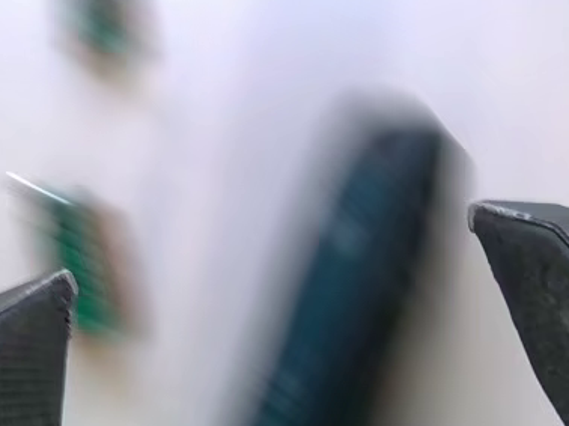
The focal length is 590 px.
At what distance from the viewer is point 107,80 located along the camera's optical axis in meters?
0.182

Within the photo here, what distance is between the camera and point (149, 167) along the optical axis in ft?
0.576

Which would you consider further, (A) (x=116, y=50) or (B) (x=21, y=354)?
(A) (x=116, y=50)

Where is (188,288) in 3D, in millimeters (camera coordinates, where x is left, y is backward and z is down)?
(27, -167, 22)

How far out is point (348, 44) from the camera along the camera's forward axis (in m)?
0.173

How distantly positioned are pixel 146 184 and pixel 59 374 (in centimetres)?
8.9

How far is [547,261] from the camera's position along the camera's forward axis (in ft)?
0.276

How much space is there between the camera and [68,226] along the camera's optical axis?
0.566 feet

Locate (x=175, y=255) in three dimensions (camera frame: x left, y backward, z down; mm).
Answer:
(32, -169, 12)

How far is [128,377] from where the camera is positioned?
0.159 m

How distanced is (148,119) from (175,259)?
45mm

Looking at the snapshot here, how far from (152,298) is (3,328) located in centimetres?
9.0

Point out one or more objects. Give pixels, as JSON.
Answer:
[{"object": "screwdriver", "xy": [343, 372]}]

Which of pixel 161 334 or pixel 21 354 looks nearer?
pixel 21 354

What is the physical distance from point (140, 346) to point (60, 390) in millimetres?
70

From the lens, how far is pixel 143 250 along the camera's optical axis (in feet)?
0.557

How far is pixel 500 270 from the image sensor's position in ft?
0.332
